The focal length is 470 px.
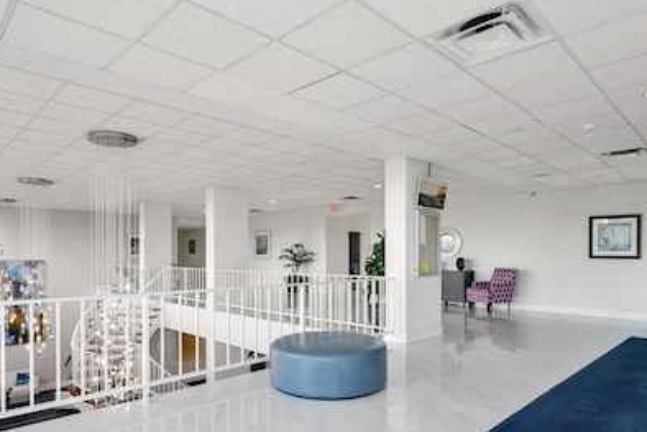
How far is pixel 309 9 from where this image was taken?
8.91 feet

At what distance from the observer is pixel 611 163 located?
686 cm

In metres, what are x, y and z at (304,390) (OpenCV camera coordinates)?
(-0.16, 1.49, 3.86)

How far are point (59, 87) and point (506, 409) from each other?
4.39 m

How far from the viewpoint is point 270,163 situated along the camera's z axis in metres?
6.79

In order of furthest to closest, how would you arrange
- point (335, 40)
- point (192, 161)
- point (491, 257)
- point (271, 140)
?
1. point (491, 257)
2. point (192, 161)
3. point (271, 140)
4. point (335, 40)

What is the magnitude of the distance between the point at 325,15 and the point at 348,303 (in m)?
4.52

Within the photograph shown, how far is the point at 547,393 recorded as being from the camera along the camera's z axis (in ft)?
13.2

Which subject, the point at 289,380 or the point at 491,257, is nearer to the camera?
the point at 289,380

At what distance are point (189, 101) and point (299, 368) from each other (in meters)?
2.51

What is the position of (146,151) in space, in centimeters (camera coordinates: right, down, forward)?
(-224, -79, 597)

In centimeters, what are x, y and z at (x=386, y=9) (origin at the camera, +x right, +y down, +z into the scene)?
(35, -116, 273)

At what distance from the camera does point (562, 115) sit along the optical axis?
462 cm

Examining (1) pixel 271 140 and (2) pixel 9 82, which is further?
(1) pixel 271 140

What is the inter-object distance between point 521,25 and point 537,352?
4215mm

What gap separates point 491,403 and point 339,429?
1413mm

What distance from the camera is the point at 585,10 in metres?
2.77

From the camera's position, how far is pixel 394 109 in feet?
14.6

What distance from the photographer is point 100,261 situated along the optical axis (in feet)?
38.1

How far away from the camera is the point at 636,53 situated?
3302 mm

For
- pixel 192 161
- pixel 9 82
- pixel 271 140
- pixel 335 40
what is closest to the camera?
pixel 335 40

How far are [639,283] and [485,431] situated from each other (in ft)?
23.0

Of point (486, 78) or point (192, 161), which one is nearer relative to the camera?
point (486, 78)
